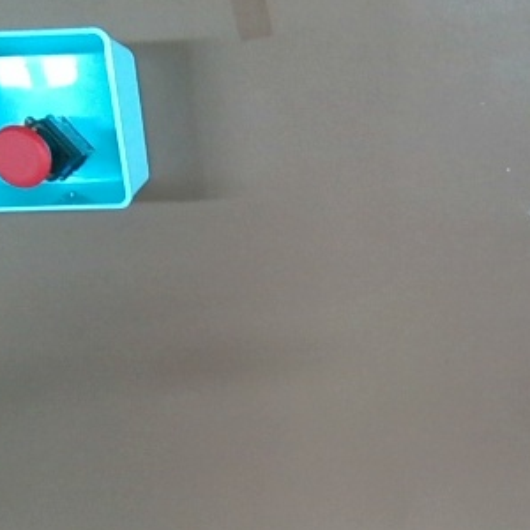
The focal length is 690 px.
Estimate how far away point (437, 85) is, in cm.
48.3
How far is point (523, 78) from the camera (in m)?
0.481
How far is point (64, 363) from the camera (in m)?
0.565
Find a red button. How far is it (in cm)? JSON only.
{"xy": [16, 152], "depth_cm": 42.7}
